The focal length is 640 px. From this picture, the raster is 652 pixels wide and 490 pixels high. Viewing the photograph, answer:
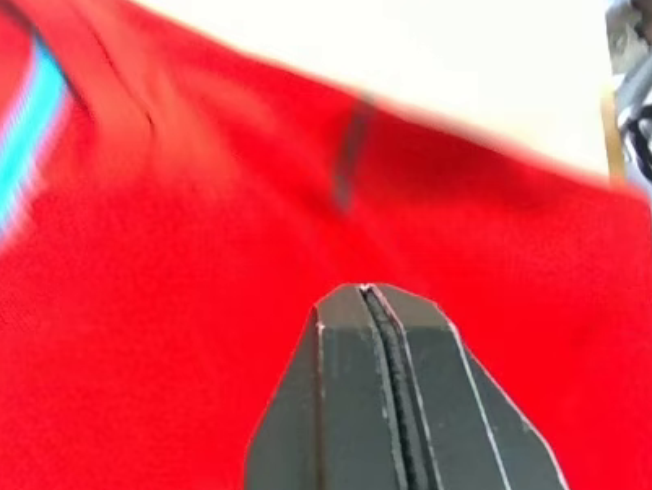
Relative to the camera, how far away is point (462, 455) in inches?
2.41

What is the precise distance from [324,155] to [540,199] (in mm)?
67

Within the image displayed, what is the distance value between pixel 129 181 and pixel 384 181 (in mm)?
70

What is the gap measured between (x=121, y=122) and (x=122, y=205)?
0.108 feet

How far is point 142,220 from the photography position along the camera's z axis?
0.156 meters

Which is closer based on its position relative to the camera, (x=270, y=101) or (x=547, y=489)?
(x=547, y=489)

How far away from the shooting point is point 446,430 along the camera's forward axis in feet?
0.208

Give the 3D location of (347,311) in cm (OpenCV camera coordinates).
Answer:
(0.3, 0.8, 7.9)

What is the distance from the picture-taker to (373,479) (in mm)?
58

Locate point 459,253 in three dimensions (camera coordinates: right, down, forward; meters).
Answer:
(0.036, 0.002, 0.178)

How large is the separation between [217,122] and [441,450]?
146mm

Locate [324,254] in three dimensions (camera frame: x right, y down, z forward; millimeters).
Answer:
(-1, 3, 165)

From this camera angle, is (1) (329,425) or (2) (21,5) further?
(2) (21,5)

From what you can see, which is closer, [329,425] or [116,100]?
[329,425]

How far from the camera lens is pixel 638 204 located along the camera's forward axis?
0.650 ft

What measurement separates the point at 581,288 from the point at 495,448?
0.428 feet

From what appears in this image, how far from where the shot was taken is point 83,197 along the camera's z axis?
158 millimetres

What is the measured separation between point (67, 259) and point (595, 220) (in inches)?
5.81

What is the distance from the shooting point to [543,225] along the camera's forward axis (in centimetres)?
19.0

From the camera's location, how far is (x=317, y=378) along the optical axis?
69 millimetres

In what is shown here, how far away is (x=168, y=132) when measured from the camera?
182 mm
